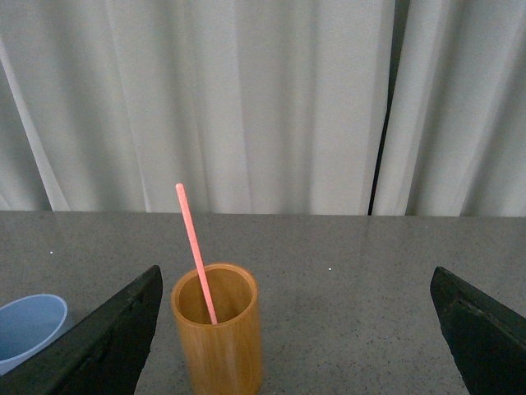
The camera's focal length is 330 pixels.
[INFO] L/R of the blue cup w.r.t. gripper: Left
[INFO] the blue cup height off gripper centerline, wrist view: 21 cm down
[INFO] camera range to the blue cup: 34 cm
